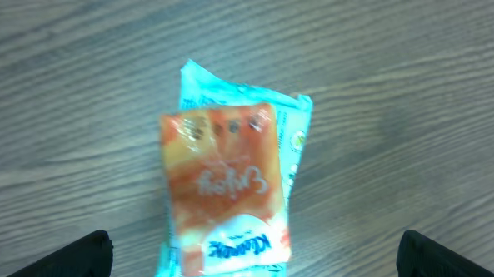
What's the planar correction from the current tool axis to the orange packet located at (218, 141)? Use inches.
0.5 in to the left, 1.0 in up

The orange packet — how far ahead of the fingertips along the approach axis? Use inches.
1.4 in

